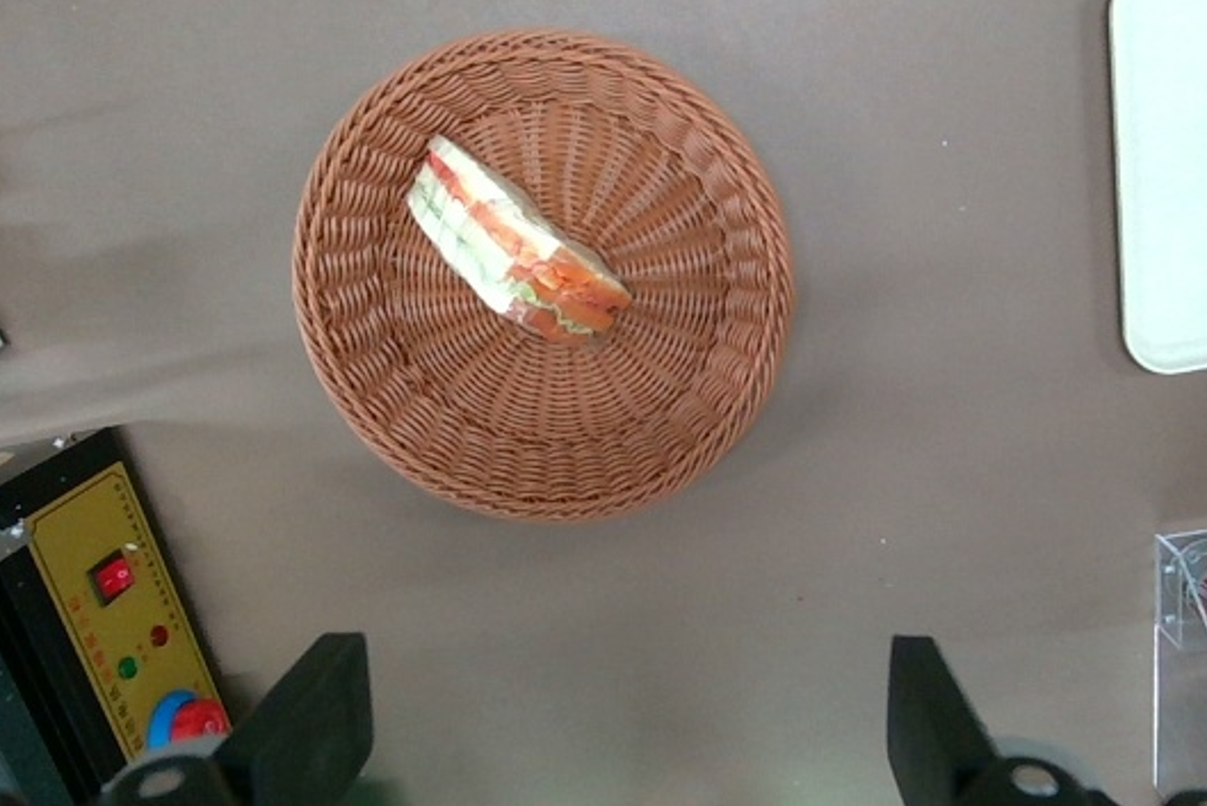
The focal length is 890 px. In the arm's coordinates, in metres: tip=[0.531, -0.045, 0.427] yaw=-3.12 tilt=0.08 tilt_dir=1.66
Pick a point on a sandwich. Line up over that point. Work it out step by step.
Sandwich: pixel (514, 240)
Where the gripper would land: (675, 292)
Error right in the image ≈ -0.080 m
Error up in the image ≈ 0.044 m
Image right, in the arm's axes = (cos(yaw), sin(yaw)) = (cos(-3.12), sin(-3.12)) = (-1.000, -0.022)
Image up, in the arm's axes = (-sin(yaw), cos(yaw)) = (0.022, -1.000)
Move = error right × image right + error up × image up = -0.080 × (-1.000, -0.022) + 0.044 × (0.022, -1.000) = (0.081, -0.042) m
New position = tip + move = (0.531, -0.045) + (0.081, -0.042) = (0.612, -0.087) m
Distance to move = √(0.081² + (-0.042)²) = 0.091 m
Lined up already (within 0.02 m)? 0.091 ≥ 0.02, so no
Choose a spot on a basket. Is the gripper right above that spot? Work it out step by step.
Basket: pixel (386, 387)
Where the gripper would land: (675, 292)
Error right in the image ≈ -0.182 m
Error up in the image ≈ -0.055 m
Image right, in the arm's axes = (cos(yaw), sin(yaw)) = (cos(-3.12), sin(-3.12)) = (-1.000, -0.022)
Image up, in the arm's axes = (-sin(yaw), cos(yaw)) = (0.022, -1.000)
Move = error right × image right + error up × image up = -0.182 × (-1.000, -0.022) + (-0.055) × (0.022, -1.000) = (0.181, 0.059) m
New position = tip + move = (0.531, -0.045) + (0.181, 0.059) = (0.712, 0.014) m
Distance to move = √(0.181² + 0.059²) = 0.190 m
Lined up (within 0.02 m)? 0.190 ≥ 0.02, so no
